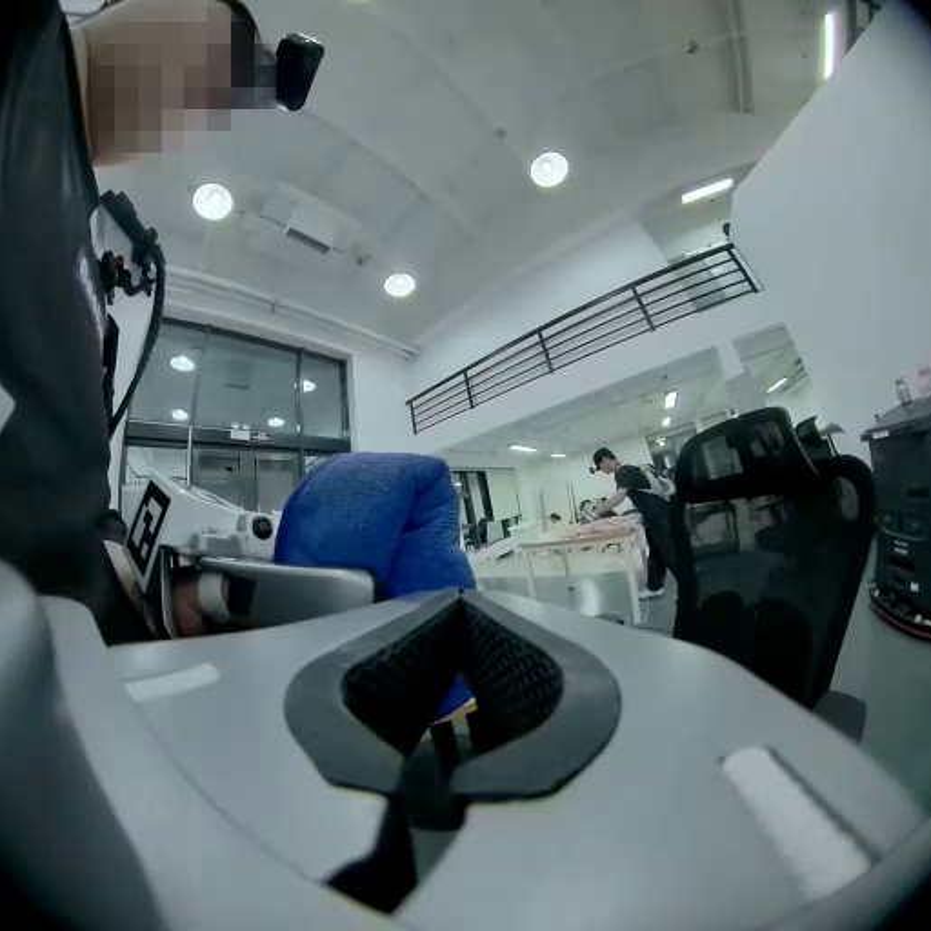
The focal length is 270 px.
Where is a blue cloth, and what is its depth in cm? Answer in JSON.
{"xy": [377, 511], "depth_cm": 12.7}
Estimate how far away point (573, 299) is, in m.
3.720
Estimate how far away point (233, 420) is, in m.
3.451
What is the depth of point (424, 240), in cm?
386.0
